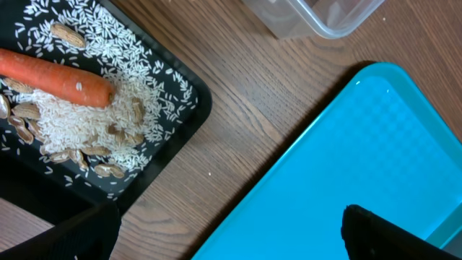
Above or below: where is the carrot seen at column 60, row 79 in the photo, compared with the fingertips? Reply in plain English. The carrot seen at column 60, row 79 appears above the fingertips in the photo.
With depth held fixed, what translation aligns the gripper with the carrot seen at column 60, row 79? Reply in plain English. Correction is 0.14 meters left and 0.02 meters up.
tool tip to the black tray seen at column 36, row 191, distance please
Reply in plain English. Close to 0.23 meters.
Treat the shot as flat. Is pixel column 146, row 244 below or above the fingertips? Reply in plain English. Pixel column 146, row 244 appears below the fingertips in the shot.
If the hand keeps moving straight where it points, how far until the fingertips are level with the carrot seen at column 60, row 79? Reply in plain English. 0.12 meters along the approach axis.
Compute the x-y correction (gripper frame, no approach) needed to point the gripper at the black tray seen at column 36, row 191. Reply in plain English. It's 0.19 meters left and 0.08 meters down in the gripper's frame.
